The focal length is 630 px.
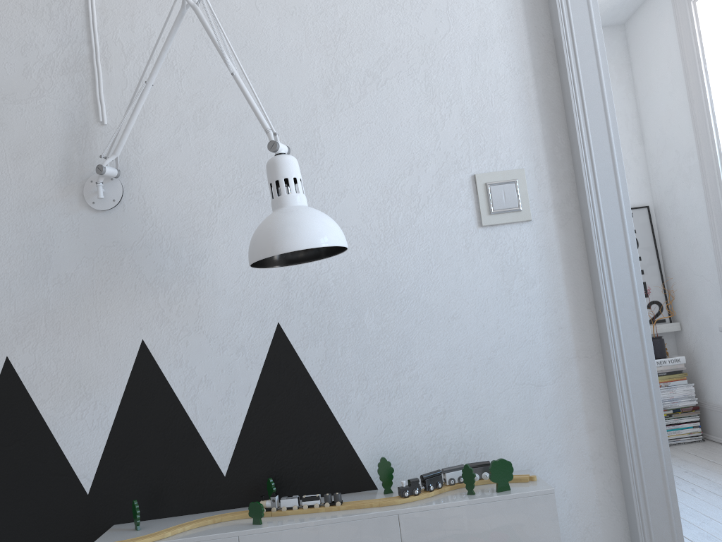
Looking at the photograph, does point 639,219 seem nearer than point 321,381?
No

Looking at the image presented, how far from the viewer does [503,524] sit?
128 cm

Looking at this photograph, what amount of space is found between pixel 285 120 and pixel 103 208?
0.48 meters

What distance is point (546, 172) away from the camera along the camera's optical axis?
152 cm

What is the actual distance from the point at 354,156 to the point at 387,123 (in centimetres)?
12

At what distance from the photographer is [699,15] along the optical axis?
3.67 metres

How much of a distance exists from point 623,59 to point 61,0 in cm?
406

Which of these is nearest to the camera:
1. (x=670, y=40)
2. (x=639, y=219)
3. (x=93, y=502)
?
(x=93, y=502)

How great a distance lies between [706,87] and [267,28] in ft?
10.3

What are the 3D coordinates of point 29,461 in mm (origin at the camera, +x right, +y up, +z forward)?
(-764, -427, 1440)

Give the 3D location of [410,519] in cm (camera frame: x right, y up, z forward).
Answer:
(10, -50, 128)

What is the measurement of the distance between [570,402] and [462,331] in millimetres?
304

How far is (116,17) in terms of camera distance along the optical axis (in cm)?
153

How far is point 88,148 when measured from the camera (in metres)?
1.50

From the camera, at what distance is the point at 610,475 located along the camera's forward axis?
1468 mm

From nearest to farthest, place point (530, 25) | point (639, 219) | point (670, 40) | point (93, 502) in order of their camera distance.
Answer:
point (93, 502), point (530, 25), point (670, 40), point (639, 219)

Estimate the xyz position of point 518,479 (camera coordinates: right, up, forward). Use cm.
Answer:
(34, -44, 136)

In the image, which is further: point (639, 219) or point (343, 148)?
point (639, 219)

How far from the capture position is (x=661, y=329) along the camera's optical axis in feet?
13.9

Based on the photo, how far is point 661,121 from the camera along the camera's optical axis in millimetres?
4190

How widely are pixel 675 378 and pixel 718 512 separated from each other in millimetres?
1432

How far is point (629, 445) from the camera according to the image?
4.68ft
